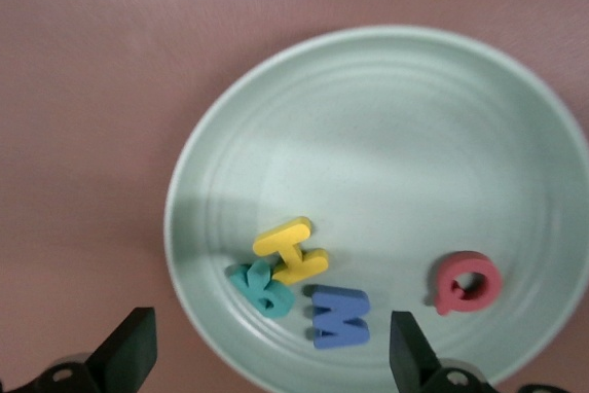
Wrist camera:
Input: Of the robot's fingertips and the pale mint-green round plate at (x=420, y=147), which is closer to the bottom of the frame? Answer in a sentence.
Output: The robot's fingertips are closer to the bottom edge than the pale mint-green round plate at (x=420, y=147).
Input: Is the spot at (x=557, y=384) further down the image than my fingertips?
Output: Yes.
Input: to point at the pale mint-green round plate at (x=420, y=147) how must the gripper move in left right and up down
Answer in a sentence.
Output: The gripper is lined up with the pale mint-green round plate at (x=420, y=147) once it moves 6.9 cm right and 7.5 cm up.
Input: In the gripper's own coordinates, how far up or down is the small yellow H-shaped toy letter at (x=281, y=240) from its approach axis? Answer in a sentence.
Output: The gripper's vertical error to the small yellow H-shaped toy letter at (x=281, y=240), expressed in its own frame, is 2.8 cm up.
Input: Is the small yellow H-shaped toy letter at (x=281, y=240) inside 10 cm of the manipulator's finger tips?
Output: Yes.
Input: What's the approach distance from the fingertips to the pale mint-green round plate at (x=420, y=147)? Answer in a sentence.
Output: Depth-wise, along the approach, the pale mint-green round plate at (x=420, y=147) lies in front of the fingers by 3.6 cm.
